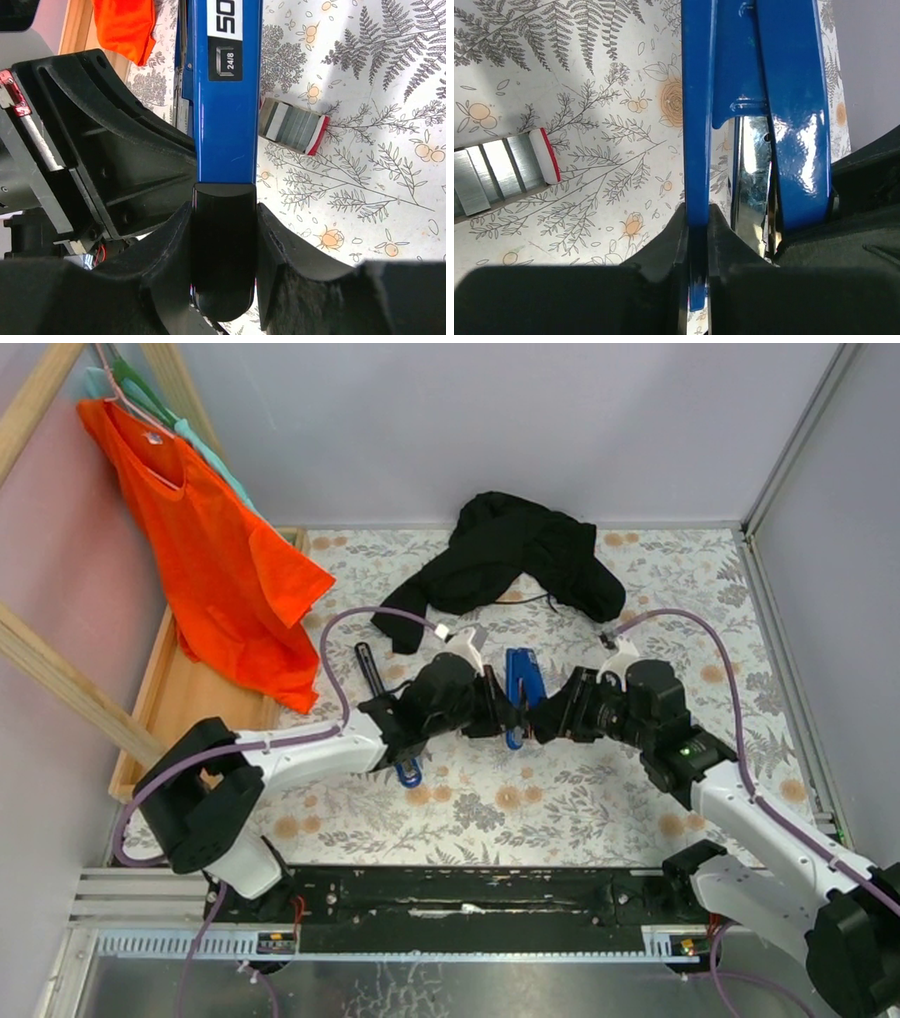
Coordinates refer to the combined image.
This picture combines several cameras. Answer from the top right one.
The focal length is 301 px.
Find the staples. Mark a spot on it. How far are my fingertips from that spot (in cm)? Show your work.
Where the fingertips would meet: at (699, 208), depth ~ 14.9 cm
Staples: at (484, 175), depth ~ 17.6 cm
Ahead = object depth - fingertip depth = 17.6 - 14.9 = 2.7 cm
Right of the fingertips ~ -12.8 cm
Down from the fingertips ~ -1.6 cm
Total distance = sqrt(ahead**2 + right**2 + down**2) = sqrt(2.7**2 + (-12.8)**2 + (-1.6)**2) = 13.2 cm
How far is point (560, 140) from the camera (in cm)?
20.9
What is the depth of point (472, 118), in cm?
17.5
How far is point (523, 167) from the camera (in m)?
0.19
